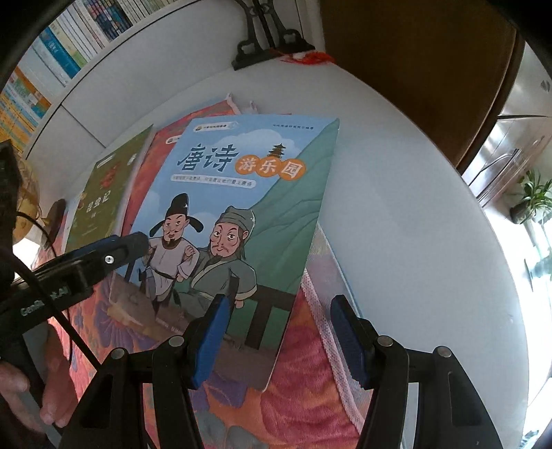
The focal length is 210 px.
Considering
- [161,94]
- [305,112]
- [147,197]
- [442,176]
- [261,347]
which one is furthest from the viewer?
[161,94]

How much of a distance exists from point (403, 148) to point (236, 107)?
19.5 centimetres

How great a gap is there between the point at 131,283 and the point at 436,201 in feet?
0.900

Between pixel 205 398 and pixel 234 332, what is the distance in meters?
0.064

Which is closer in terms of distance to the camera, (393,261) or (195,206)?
(393,261)

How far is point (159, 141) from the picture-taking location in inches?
9.11

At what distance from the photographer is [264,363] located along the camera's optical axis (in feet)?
0.382

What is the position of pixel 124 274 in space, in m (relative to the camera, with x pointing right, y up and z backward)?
(-0.142, -0.028, -0.157)

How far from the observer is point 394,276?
0.133m

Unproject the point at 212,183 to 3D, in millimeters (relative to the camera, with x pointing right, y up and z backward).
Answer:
(-54, 49, -164)

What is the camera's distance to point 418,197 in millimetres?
147

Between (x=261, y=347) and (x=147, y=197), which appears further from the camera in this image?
(x=147, y=197)

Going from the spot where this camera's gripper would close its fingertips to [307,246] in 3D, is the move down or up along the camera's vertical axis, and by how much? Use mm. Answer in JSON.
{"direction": "up", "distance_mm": 35}

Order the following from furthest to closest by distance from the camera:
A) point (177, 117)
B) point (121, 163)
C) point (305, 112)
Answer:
point (177, 117), point (121, 163), point (305, 112)

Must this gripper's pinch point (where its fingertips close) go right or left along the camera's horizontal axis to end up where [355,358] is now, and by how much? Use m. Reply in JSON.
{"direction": "right", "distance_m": 0.030}

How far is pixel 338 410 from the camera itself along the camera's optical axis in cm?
10.2

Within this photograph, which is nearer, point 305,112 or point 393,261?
point 393,261

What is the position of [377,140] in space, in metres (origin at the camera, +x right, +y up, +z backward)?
(0.096, 0.100, -0.174)

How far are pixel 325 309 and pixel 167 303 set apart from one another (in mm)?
113

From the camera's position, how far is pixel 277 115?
0.178m

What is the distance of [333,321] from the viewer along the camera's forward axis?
0.111m

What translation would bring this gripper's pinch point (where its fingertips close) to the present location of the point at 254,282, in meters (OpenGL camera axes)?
(-0.016, 0.012, -0.002)

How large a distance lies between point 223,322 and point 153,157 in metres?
0.228

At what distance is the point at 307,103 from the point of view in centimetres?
20.9

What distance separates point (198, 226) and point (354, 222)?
117mm

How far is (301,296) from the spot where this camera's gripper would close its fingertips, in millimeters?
14

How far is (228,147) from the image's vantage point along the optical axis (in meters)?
0.175
